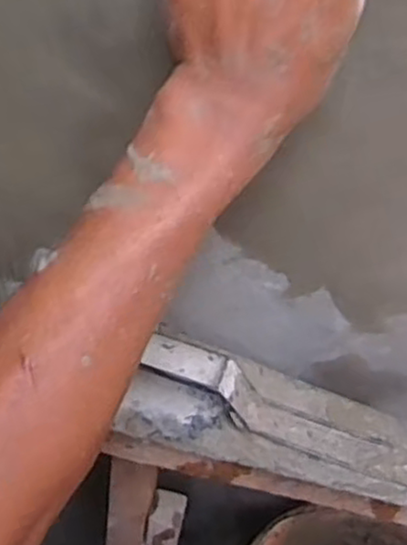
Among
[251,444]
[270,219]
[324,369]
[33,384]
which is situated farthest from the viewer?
[324,369]

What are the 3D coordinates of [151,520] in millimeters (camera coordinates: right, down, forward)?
(-52, 248, 712)

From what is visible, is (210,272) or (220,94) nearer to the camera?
(220,94)

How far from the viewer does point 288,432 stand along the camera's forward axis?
0.550 meters

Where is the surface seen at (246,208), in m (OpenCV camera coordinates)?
(0.028, -0.041, 0.481)

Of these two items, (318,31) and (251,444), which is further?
(251,444)

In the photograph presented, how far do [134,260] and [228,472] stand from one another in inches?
12.99

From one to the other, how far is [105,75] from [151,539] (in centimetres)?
49.1

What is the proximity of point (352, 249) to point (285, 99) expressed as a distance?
0.207 meters

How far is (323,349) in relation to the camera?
596 millimetres

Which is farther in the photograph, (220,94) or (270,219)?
(270,219)

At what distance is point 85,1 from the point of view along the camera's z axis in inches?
15.42

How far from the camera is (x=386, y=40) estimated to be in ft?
1.207

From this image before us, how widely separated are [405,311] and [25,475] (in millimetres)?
335

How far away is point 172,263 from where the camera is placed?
0.306 metres

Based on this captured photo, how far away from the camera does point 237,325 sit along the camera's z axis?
0.597 metres

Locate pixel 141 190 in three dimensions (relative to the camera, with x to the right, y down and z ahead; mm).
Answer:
(-25, -33, 302)

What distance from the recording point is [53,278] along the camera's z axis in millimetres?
298

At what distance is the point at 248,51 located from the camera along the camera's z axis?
294 mm

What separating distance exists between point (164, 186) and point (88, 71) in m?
0.152

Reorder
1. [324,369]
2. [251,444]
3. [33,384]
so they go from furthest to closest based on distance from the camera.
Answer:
[324,369], [251,444], [33,384]

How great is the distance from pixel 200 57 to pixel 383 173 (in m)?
0.170

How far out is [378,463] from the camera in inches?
21.40
